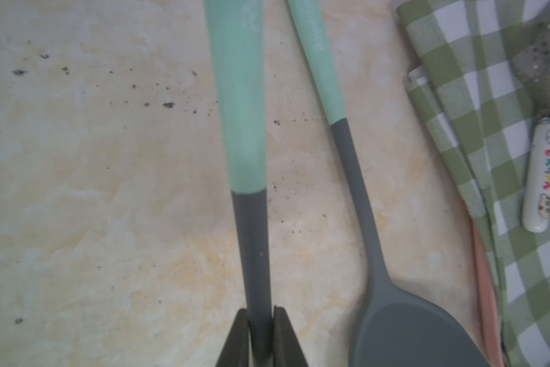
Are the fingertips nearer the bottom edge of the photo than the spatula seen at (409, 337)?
No.
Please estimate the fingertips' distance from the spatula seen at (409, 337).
0.125 m.
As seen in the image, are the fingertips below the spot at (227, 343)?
No.
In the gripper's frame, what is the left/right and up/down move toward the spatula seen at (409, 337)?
Right by 0.099 m, down by 0.068 m.
